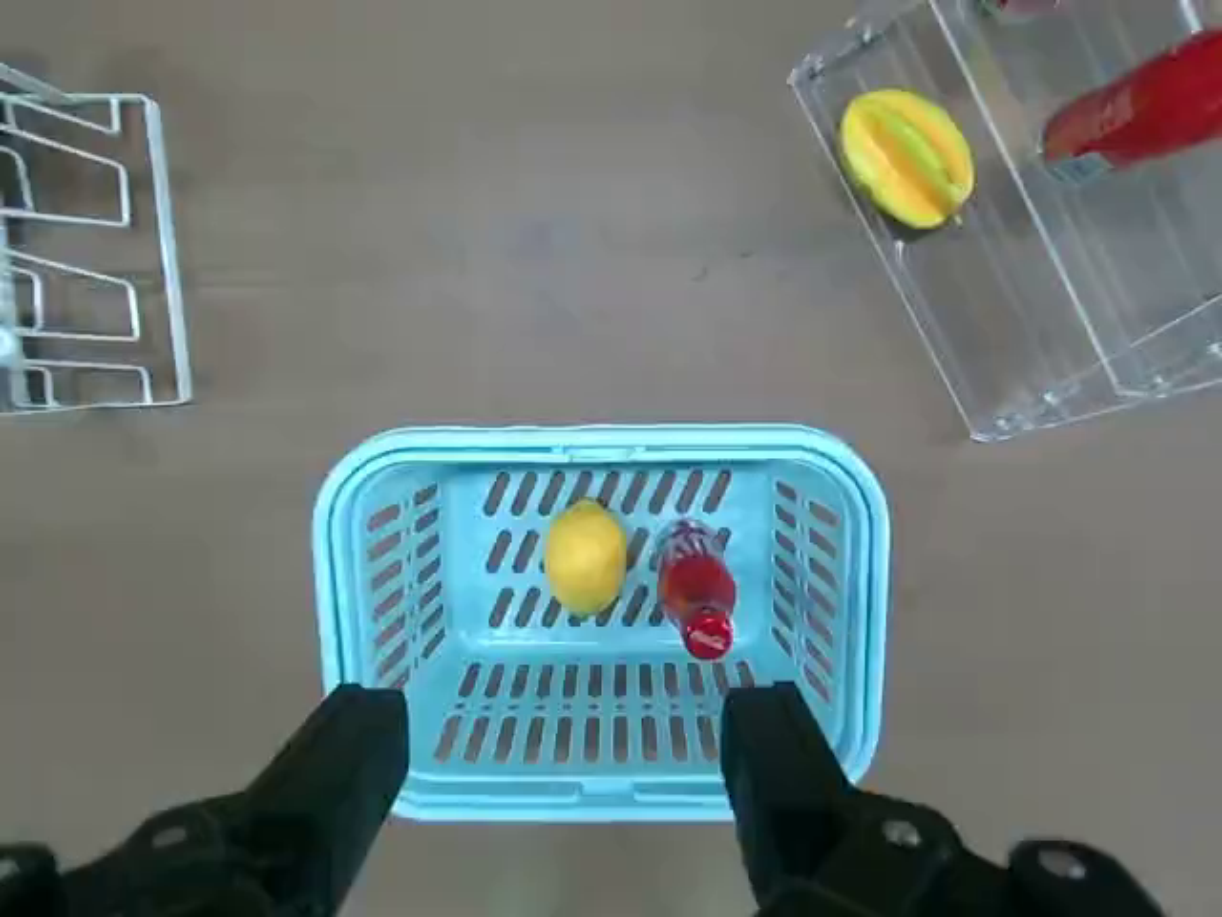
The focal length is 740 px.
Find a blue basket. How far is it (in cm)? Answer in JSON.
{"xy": [594, 446], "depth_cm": 40.5}
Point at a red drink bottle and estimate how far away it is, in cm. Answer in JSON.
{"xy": [697, 583], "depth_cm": 45.7}
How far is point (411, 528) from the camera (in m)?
0.516
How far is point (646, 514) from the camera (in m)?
0.590
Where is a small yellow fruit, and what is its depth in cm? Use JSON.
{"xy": [587, 554], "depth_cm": 53.8}
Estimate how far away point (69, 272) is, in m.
0.567
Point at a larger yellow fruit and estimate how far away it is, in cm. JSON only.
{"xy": [907, 157], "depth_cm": 48.8}
